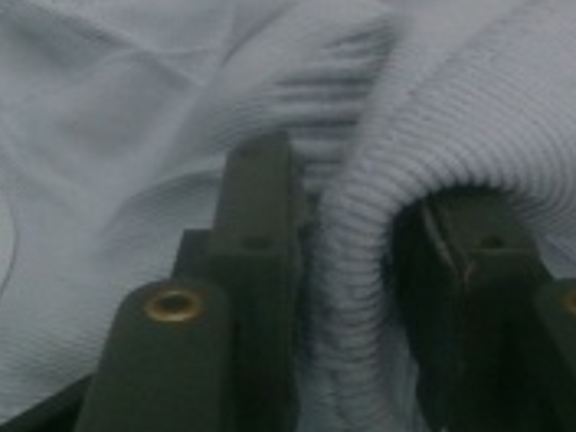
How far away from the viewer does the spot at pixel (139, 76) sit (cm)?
19.0 cm

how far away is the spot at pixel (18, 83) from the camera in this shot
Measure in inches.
7.4 in

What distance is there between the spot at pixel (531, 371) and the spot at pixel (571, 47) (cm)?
5.6 cm

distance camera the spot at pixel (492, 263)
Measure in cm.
7.8 cm

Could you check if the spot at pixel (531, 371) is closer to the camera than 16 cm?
yes

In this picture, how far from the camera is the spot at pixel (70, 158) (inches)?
7.1 in

